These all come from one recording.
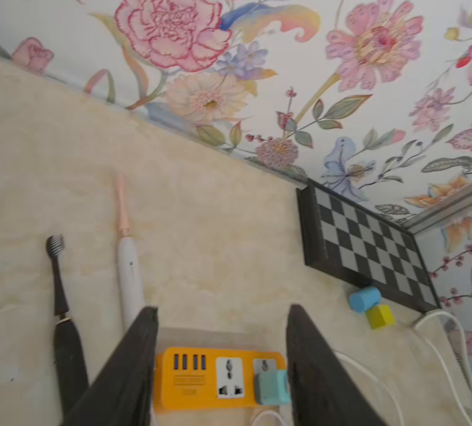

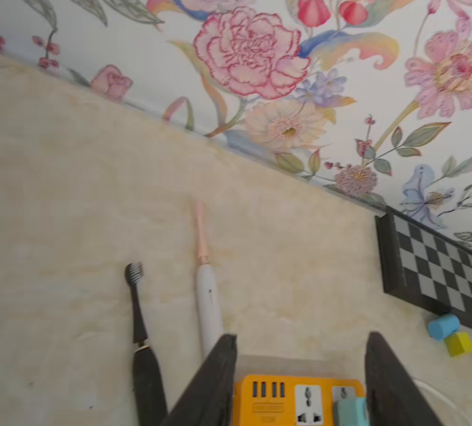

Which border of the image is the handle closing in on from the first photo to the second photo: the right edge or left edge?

Right edge

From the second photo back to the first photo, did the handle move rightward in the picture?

No

